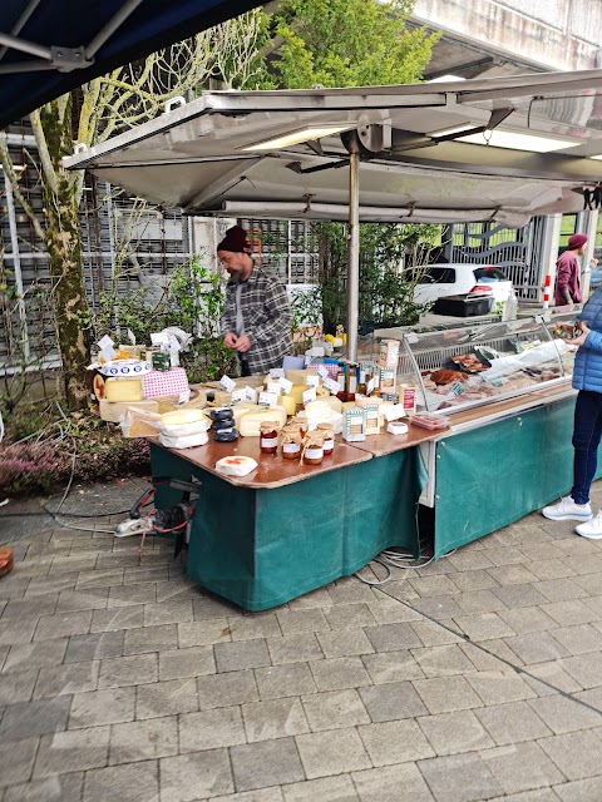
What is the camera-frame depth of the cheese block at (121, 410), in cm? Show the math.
Opposite edges: (98, 412), (157, 412)
True size across the line of sight ≈ 36.7 cm
Apparent size = 157 − 98 = 59 px
Focal length ≈ 620 px
Depth = focal length × true size / apparent size = 620 × 36.7 / 59 = 385.7 cm
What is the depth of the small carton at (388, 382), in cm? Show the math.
Opposite edges: (387, 367), (387, 393)
True size across the line of sight ≈ 17.3 cm
Apparent size = 393 − 367 = 26 px
Depth = focal length × true size / apparent size = 620 × 17.3 / 26 = 412.5 cm
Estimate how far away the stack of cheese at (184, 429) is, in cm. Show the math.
Opposite edges: (158, 428), (209, 428)
True size across the line of sight ≈ 28.8 cm
Apparent size = 209 − 158 = 51 px
Depth = focal length × true size / apparent size = 620 × 28.8 / 51 = 350.1 cm
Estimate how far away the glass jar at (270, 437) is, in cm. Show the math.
Opposite edges: (269, 421), (268, 454)
True size across the line of sight ≈ 18.6 cm
Apparent size = √((269 − 268)² + (454 − 421)²) = 33 px
Depth = focal length × true size / apparent size = 620 × 18.6 / 33 = 349.5 cm
